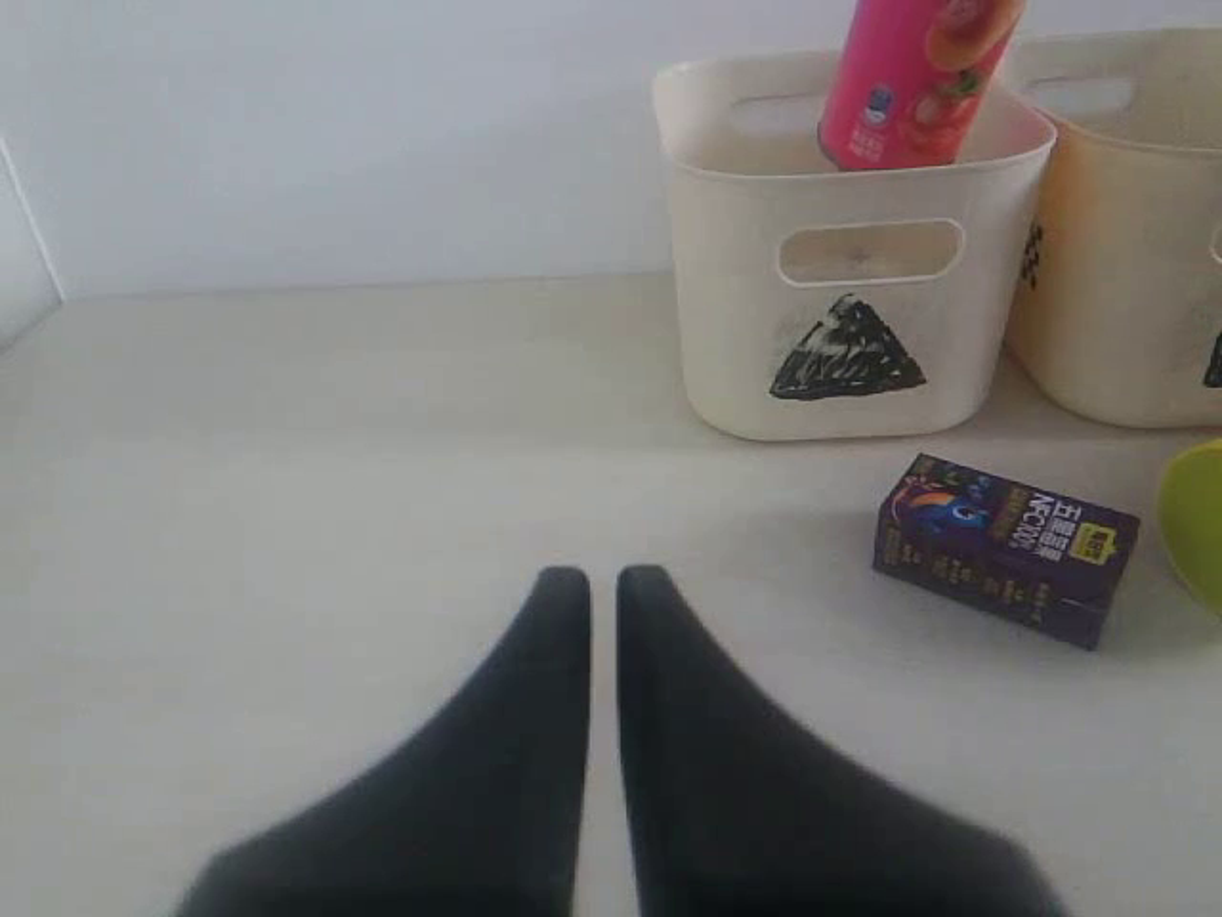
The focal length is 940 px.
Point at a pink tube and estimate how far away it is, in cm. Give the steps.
Position in the image: (919, 77)
Endpoints: (840, 56), (982, 100)
Size in the image = √((982 − 840)² + (100 − 56)²) = 149 px
True size ≈ 6.6 cm
Depth = focal length × true size ÷ size in the image = 940 × 6.6 ÷ 149 = 41.6 cm
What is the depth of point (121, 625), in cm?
41.2
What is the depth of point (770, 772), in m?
0.069
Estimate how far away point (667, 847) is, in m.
0.062
